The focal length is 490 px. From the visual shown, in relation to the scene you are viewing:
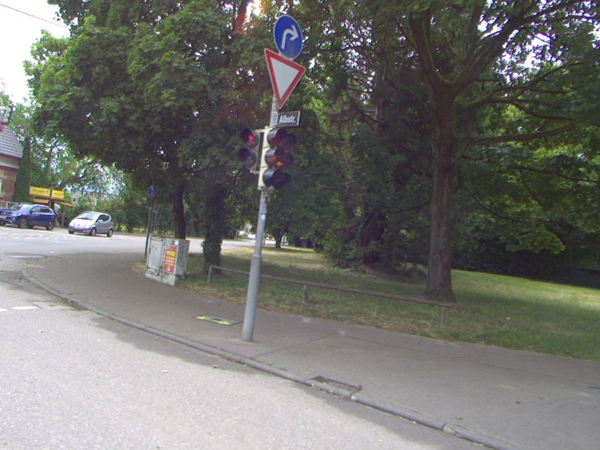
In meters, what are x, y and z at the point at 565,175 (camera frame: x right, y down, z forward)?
(8.27, -1.44, 15.93)

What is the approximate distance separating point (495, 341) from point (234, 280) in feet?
21.1

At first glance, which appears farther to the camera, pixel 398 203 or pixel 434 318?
pixel 398 203

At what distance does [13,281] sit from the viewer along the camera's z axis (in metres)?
10.1

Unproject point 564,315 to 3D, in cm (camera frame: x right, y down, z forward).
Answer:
(740, 247, 1415)

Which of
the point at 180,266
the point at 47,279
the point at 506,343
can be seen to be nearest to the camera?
the point at 506,343

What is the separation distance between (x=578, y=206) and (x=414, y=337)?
33.9 ft

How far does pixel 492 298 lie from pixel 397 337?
9684mm

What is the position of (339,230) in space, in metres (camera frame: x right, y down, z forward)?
(2.16, 0.33, 27.41)

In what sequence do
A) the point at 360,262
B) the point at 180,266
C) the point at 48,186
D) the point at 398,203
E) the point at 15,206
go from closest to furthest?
the point at 180,266
the point at 398,203
the point at 360,262
the point at 15,206
the point at 48,186

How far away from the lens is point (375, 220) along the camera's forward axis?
78.4 feet

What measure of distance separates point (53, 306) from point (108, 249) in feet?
48.0

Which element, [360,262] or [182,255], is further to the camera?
[360,262]

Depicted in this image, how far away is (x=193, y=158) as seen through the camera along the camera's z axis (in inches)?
411

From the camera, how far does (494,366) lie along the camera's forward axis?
7.36 metres

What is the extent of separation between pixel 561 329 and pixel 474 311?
6.19 feet

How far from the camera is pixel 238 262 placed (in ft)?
67.1

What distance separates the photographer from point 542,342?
380 inches

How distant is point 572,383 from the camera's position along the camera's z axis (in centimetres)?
680

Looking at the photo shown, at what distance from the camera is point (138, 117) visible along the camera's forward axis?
10778 mm

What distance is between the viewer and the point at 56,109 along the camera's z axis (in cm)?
1104

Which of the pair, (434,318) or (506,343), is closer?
(506,343)

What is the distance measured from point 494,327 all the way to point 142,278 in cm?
837
